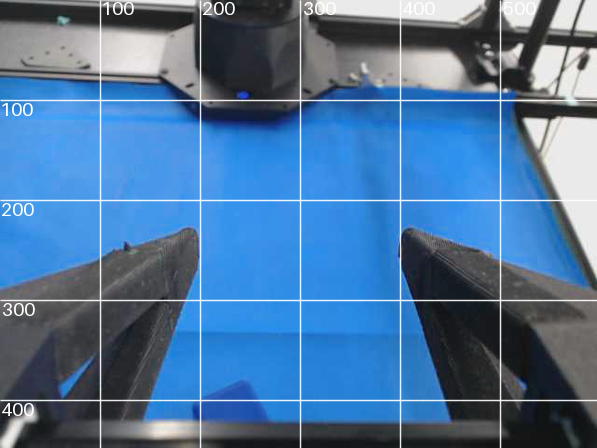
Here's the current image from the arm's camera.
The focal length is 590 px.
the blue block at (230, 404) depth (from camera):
38 centimetres
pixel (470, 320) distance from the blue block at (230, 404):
30 centimetres
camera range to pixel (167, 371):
43 centimetres
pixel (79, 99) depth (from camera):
63 centimetres
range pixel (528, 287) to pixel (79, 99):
60 centimetres
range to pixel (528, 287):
11 centimetres
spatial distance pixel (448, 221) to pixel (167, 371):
28 centimetres
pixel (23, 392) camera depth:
9 centimetres
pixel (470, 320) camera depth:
11 centimetres
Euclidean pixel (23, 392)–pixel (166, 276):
5 centimetres
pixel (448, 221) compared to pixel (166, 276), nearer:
pixel (166, 276)
